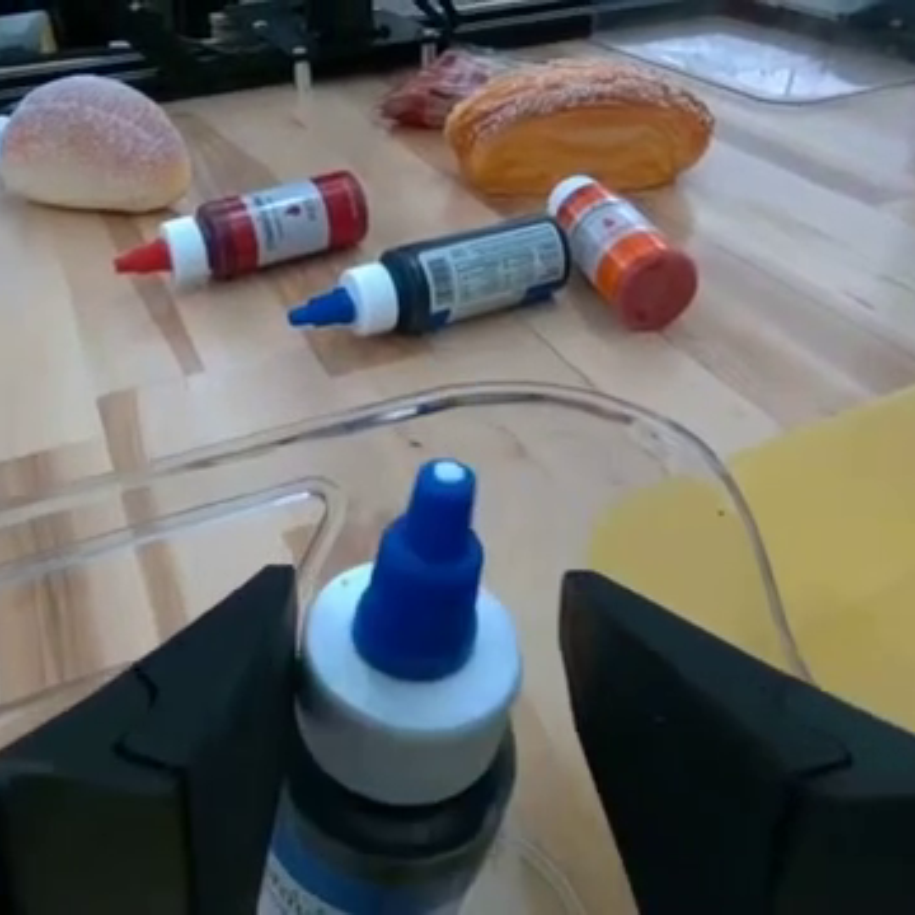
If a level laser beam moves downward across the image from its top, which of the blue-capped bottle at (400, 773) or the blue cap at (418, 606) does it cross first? The blue cap.
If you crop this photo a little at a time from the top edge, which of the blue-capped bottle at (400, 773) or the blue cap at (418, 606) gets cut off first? The blue cap.
